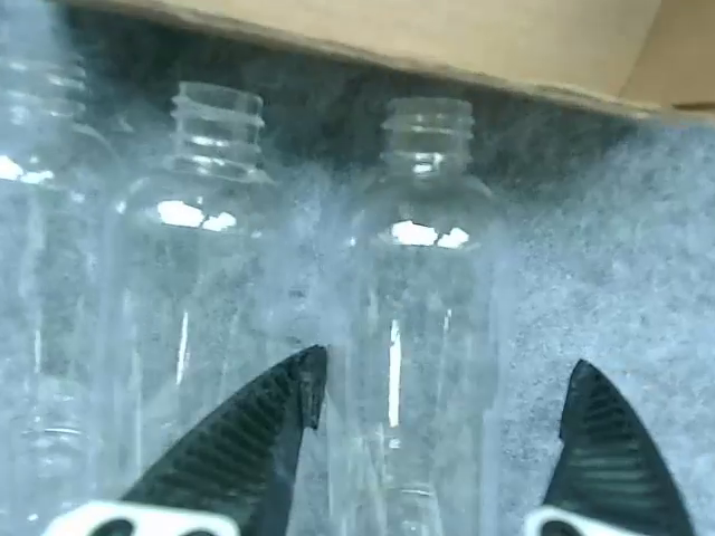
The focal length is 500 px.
[INFO] the bottles at column 419, row 280 depth (cm): 13.3
[INFO] the point at column 169, row 302 depth (from camera) (cm): 14.2
[INFO] distance from camera to the point at column 556, row 424 (cm): 14.0
[INFO] lens-to-point at column 607, row 439 distance (cm): 9.1
[INFO] distance camera to the point at column 67, row 189 (cm): 13.8
